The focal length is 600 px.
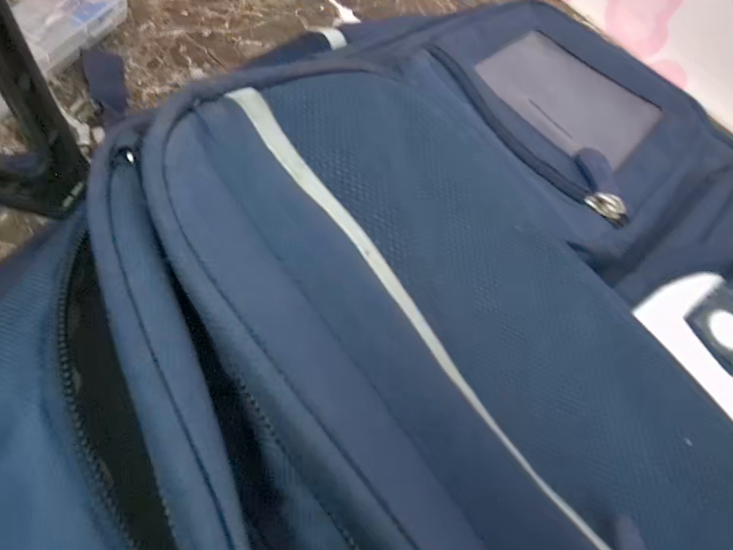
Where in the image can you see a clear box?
(41, 22)

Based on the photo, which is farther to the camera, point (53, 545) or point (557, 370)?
point (557, 370)

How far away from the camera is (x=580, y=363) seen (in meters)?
0.206

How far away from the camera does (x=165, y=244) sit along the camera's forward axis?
4.49 inches

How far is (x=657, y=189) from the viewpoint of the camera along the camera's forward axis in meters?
0.282

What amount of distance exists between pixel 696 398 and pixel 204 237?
170 millimetres

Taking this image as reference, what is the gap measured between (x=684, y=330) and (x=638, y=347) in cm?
3.3

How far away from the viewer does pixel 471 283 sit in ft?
0.666

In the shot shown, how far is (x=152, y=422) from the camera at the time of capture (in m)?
0.092

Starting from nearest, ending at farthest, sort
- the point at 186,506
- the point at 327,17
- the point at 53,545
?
1. the point at 186,506
2. the point at 53,545
3. the point at 327,17

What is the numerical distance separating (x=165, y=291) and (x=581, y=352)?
0.146 m

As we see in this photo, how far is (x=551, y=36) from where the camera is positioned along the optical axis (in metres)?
0.331

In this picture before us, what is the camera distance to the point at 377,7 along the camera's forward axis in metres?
0.459

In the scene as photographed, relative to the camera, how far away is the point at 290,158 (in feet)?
0.549

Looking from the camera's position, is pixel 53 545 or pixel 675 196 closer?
pixel 53 545

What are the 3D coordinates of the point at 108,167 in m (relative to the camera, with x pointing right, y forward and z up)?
(-0.058, 0.125, 0.023)

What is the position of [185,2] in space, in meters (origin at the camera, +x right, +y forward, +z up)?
(-0.126, 0.394, 0.176)

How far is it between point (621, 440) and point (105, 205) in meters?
0.162
